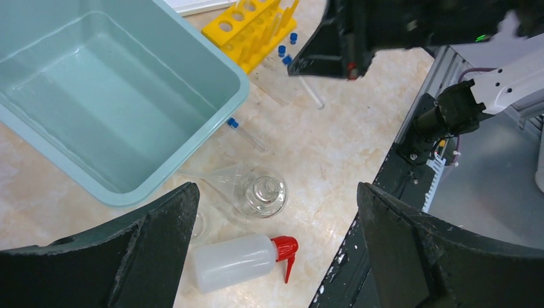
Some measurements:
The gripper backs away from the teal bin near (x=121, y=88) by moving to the right.
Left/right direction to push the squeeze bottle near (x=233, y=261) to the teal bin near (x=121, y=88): left.
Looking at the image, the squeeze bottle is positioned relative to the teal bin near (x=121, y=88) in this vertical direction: down.
